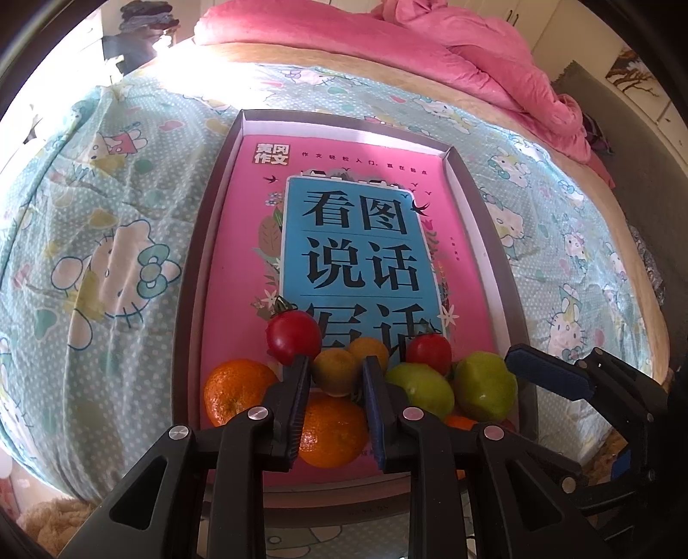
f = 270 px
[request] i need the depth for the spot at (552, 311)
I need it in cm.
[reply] Around 23.0 centimeters.
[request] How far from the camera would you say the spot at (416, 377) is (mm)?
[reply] Roughly 129 millimeters.
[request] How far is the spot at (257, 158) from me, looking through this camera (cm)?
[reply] That's 20.3 centimeters.
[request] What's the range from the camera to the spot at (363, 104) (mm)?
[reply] 298 millimeters, roughly.
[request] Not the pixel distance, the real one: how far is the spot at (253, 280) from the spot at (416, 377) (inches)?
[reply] My estimate is 4.4 inches.
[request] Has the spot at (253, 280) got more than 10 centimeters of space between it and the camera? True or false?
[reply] True.
